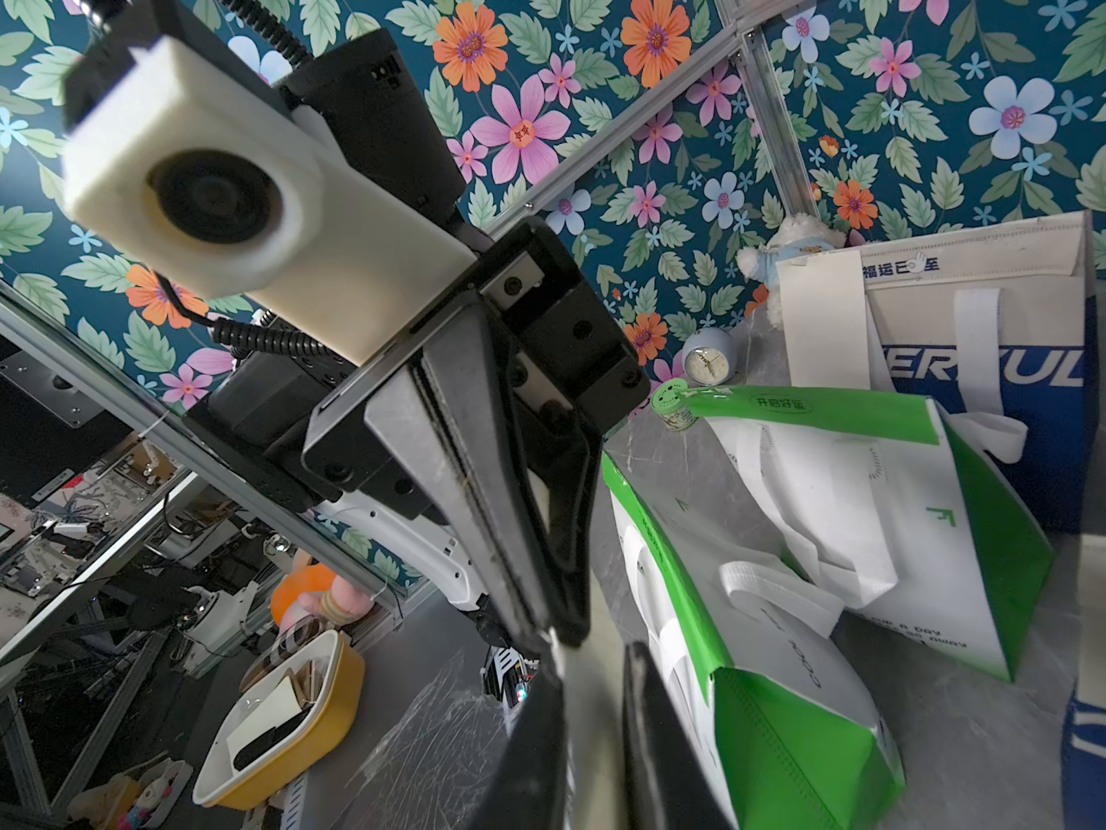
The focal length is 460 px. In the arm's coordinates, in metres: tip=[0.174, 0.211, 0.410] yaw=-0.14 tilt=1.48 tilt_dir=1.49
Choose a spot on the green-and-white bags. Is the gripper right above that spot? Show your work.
Green-and-white bags: at (831, 503)
Where the gripper would land: (586, 669)
Offset right in the picture ≈ 0.074 m
Offset up in the picture ≈ 0.181 m
Picture right, in the arm's axes = (cos(yaw), sin(yaw)) = (cos(-0.14), sin(-0.14)) = (0.990, -0.140)
Picture up, in the arm's axes = (-sin(yaw), cos(yaw)) = (0.140, 0.990)
Move = offset right × picture right + offset up × picture up = 0.074 × (0.990, -0.140) + 0.181 × (0.140, 0.990) = (0.099, 0.169) m
New position = tip + move = (0.174, 0.211) + (0.099, 0.169) = (0.273, 0.380) m
Distance to move = √(0.099² + 0.169²) = 0.196 m
Lined up (within 0.02 m)? 0.196 ≥ 0.02, so no
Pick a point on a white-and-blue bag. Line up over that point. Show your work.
White-and-blue bag: at (975, 344)
Where the gripper would land: (586, 669)
Offset right in the picture ≈ 0.210 m
Offset up in the picture ≈ 0.254 m
Picture right, in the arm's axes = (cos(yaw), sin(yaw)) = (cos(-0.14), sin(-0.14)) = (0.990, -0.140)
Picture up, in the arm's axes = (-sin(yaw), cos(yaw)) = (0.140, 0.990)
Move = offset right × picture right + offset up × picture up = 0.210 × (0.990, -0.140) + 0.254 × (0.140, 0.990) = (0.243, 0.222) m
New position = tip + move = (0.174, 0.211) + (0.243, 0.222) = (0.417, 0.433) m
Distance to move = √(0.243² + 0.222²) = 0.329 m
Lined up before the move (within 0.02 m)? 0.329 ≥ 0.02, so no
